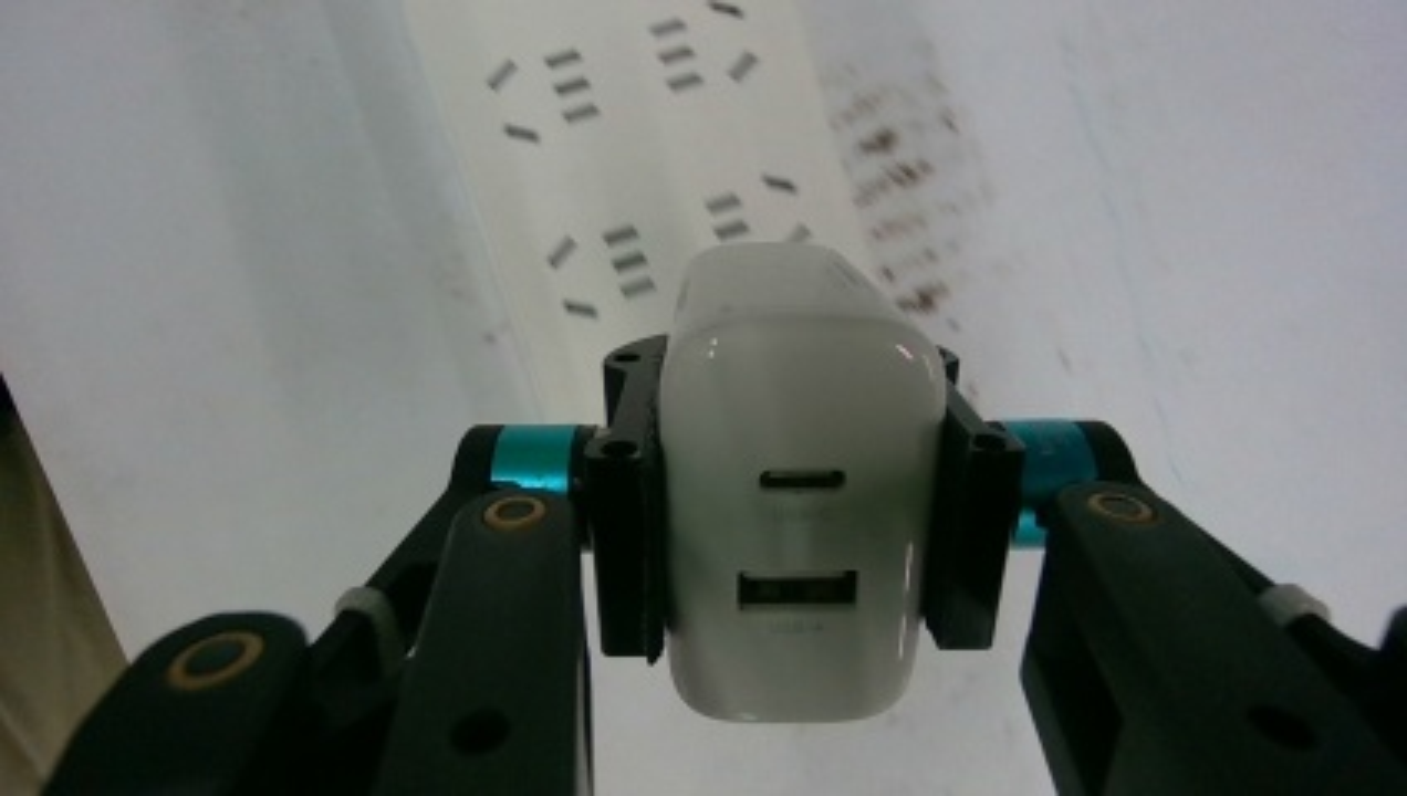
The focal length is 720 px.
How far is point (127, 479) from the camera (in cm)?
19.0
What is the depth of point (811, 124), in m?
0.170
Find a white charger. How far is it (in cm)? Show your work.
Location: (794, 495)
Endpoints: (668, 482), (934, 482)
Size in pixels = 934 - 668 = 266 px
Real size ≈ 3.1 cm
Distance = focal length × real size / size in pixels = 720 × 3.1 / 266 = 8.4 cm
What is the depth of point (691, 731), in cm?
21.0
